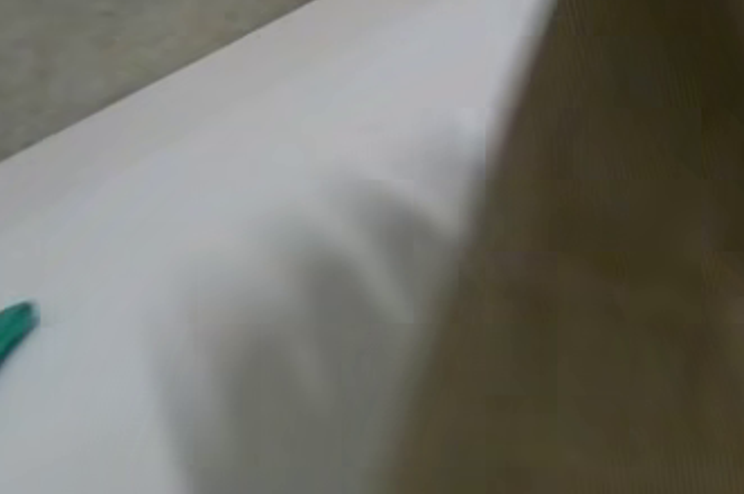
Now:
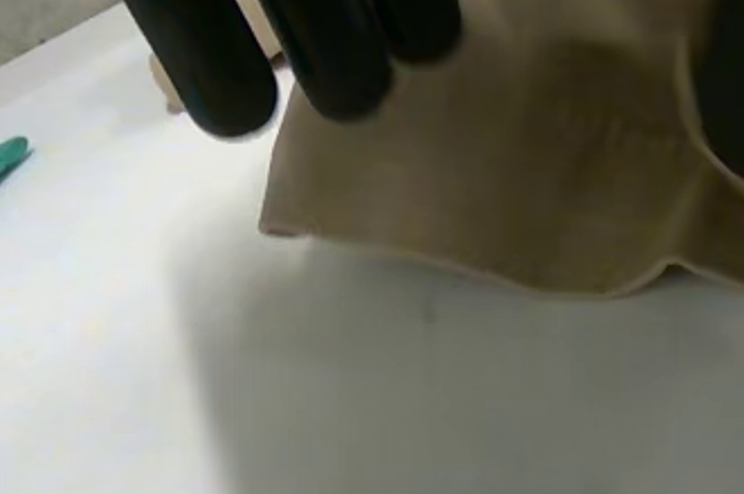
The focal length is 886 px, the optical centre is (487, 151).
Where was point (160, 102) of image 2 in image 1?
[203, 260]
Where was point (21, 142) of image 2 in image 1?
[25, 310]
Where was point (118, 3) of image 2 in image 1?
[114, 102]
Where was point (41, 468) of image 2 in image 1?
out of view
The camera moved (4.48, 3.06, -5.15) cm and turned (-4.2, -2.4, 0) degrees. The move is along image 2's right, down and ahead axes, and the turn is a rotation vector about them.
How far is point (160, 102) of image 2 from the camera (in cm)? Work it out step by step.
Match in image 1: (203, 260)
Lens distortion: small
Without the rotation = (203, 260) rotated by (4.2, 2.4, 0) degrees = (245, 194)
Disparity in y = 194 − 102 = 92 px
Pixels from centre = 194 − 151 = 43 px
Depth = (focal length × move down − pixels from centre × move ahead) ÷ disparity = (886 × 3.06 − 43 × (-5.15)) ÷ 92 = (2711.16 − (-221.45)) ÷ 92 = 2932.61 ÷ 92 = 31.9 cm
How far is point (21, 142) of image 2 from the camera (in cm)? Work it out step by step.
Match in image 1: (25, 310)
Lens distortion: small
Without the rotation = (25, 310) rotated by (4.2, 2.4, 0) degrees = (76, 241)
Disparity in y = 241 − 142 = 99 px
Pixels from centre = 241 − 151 = 90 px
Depth = (focal length × move down − pixels from centre × move ahead) ÷ disparity = (886 × 3.06 − 90 × (-5.15)) ÷ 99 = (2711.16 − (-463.5)) ÷ 99 = 3174.66 ÷ 99 = 32.1 cm
